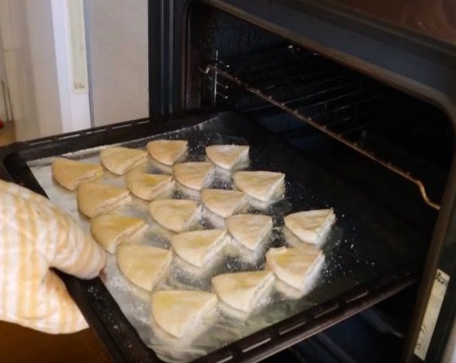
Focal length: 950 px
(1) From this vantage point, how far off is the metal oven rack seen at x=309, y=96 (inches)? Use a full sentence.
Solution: Seen from the camera, the metal oven rack seen at x=309, y=96 lies at a depth of 57.6in.
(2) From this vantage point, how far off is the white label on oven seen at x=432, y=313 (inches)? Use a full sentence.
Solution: Seen from the camera, the white label on oven seen at x=432, y=313 lies at a depth of 42.6in.
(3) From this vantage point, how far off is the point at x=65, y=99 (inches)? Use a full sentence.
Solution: Seen from the camera, the point at x=65, y=99 lies at a depth of 79.1in.
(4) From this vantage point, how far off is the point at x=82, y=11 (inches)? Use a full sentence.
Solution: Seen from the camera, the point at x=82, y=11 lies at a depth of 74.1in.
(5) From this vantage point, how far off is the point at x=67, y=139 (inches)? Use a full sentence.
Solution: Seen from the camera, the point at x=67, y=139 lies at a depth of 55.2in.
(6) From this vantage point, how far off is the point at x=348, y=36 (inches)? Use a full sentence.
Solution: Seen from the camera, the point at x=348, y=36 lies at a depth of 43.1in.
